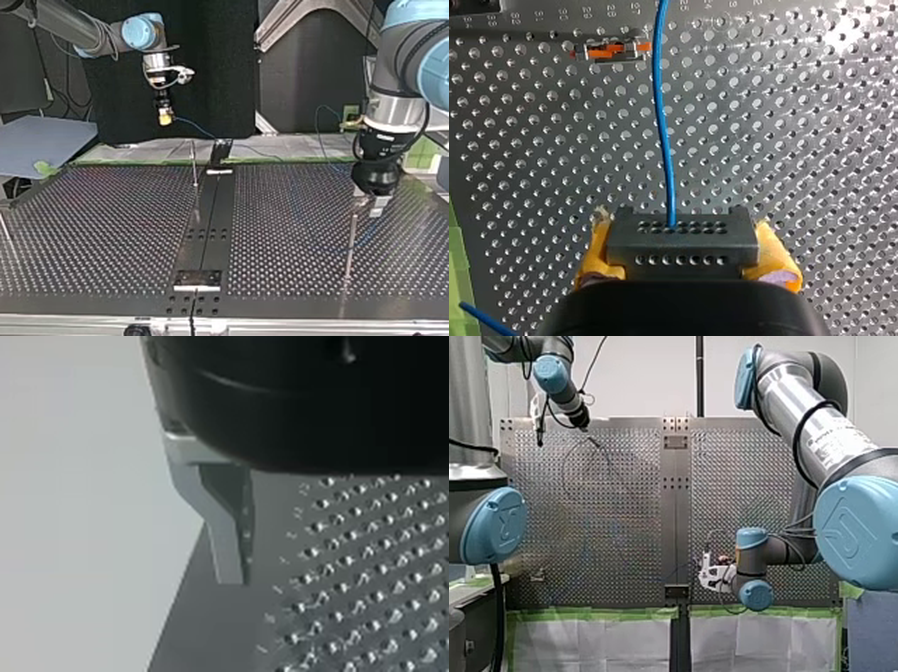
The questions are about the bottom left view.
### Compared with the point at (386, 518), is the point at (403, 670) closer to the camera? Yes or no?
yes

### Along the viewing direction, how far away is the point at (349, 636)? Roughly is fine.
That's 38 centimetres.

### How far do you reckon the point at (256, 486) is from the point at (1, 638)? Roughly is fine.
approx 16 centimetres

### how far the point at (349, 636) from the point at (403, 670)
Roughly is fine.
Estimated: 3 centimetres.

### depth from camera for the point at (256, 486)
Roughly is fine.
45 centimetres or so.

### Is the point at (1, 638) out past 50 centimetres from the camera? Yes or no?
no

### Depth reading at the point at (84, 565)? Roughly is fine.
I'd say 41 centimetres.

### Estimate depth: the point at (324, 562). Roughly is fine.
41 centimetres from the camera.

